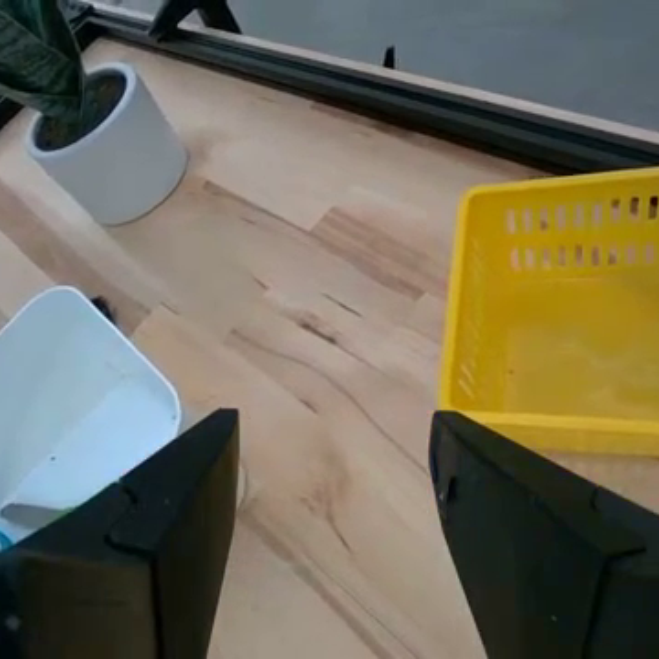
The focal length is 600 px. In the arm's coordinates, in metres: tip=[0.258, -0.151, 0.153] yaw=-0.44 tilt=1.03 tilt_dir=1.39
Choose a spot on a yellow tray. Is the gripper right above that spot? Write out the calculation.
Yellow tray: at (586, 367)
Where the gripper would land: (469, 605)
Gap right in the picture ~ 0.068 m
Gap up in the picture ~ 0.093 m
Picture right, in the arm's axes = (cos(yaw), sin(yaw)) = (cos(-0.44), sin(-0.44)) = (0.905, -0.426)
Picture up, in the arm's axes = (-sin(yaw), cos(yaw)) = (0.426, 0.905)
Move = gap right * picture right + gap up * picture up = 0.068 * (0.905, -0.426) + 0.093 * (0.426, 0.905) = (0.101, 0.055) m
Target = tip + move = (0.258, -0.151) + (0.101, 0.055) = (0.359, -0.096) m
Length of the move = sqrt(0.101**2 + 0.055**2) = 0.115 m
Lined up (within 0.02 m)? 0.115 >= 0.02, so no
